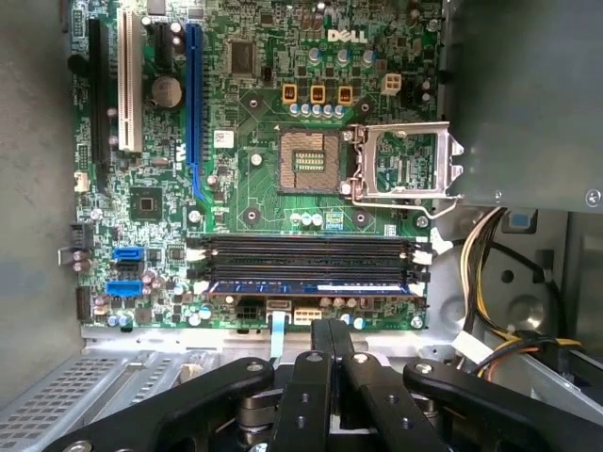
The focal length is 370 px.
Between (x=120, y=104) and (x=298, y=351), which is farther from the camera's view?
(x=298, y=351)

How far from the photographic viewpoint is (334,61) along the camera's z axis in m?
0.247

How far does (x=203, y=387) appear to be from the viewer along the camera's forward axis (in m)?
0.099

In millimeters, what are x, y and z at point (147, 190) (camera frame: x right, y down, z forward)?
(-105, -27, 251)

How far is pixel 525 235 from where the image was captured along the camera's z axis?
10.74 inches

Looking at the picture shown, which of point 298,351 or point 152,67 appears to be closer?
point 152,67

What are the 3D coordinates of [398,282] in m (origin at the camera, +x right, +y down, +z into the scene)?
(0.066, 0.036, 0.257)

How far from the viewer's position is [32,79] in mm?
213

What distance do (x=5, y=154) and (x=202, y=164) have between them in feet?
0.346

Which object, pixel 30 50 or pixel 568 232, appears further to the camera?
pixel 568 232

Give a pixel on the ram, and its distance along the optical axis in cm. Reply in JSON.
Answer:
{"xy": [311, 284], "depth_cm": 24.9}

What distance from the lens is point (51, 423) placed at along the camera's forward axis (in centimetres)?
18.1

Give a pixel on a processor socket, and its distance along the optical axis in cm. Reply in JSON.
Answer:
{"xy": [307, 160], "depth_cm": 25.2}

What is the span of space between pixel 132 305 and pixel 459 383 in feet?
0.741

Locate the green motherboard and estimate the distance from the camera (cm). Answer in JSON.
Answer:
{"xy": [255, 202], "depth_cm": 25.5}

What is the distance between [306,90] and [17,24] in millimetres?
166

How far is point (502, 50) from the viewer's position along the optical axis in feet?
0.623

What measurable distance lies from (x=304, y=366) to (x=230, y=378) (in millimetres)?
22

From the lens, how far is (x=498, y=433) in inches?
3.45

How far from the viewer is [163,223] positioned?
25.4 centimetres
